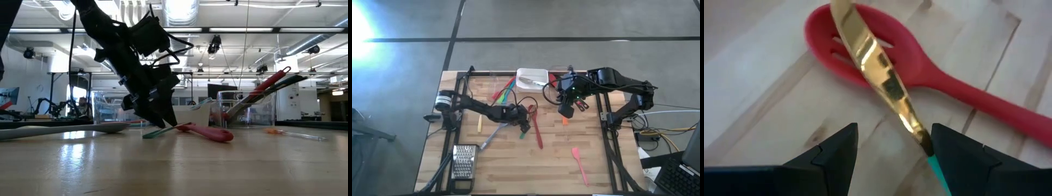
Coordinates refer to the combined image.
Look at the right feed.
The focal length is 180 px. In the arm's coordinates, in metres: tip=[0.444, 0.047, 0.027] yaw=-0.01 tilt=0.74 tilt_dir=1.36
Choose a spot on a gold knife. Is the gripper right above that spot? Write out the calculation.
Gold knife: pixel (878, 65)
Spot straight below the gripper: (891, 133)
Error right in the picture ≈ -0.013 m
Error up in the picture ≈ 0.038 m
Picture right, in the arm's axes = (cos(yaw), sin(yaw)) = (cos(-0.01), sin(-0.01)) = (1.000, -0.010)
Picture up, in the arm's axes = (-sin(yaw), cos(yaw)) = (0.010, 1.000)
Move = error right × picture right + error up × picture up = -0.013 × (1.000, -0.010) + 0.038 × (0.010, 1.000) = (-0.013, 0.038) m
New position = tip + move = (0.444, 0.047) + (-0.013, 0.038) = (0.431, 0.085) m
Distance to move = √((-0.013)² + 0.038²) = 0.040 m
Lined up (within 0.02 m)? 0.040 ≥ 0.02, so no
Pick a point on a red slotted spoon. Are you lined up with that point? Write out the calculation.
Red slotted spoon: pixel (949, 87)
Spot straight below the gripper: (891, 133)
Error right in the picture ≈ 0.038 m
Error up in the picture ≈ 0.030 m
Picture right, in the arm's axes = (cos(yaw), sin(yaw)) = (cos(-0.01), sin(-0.01)) = (1.000, -0.010)
Picture up, in the arm's axes = (-sin(yaw), cos(yaw)) = (0.010, 1.000)
Move = error right × picture right + error up × picture up = 0.038 × (1.000, -0.010) + 0.030 × (0.010, 1.000) = (0.038, 0.030) m
New position = tip + move = (0.444, 0.047) + (0.038, 0.030) = (0.482, 0.077) m
Distance to move = √(0.038² + 0.030²) = 0.048 m
Lined up (within 0.02 m)? 0.048 ≥ 0.02, so no
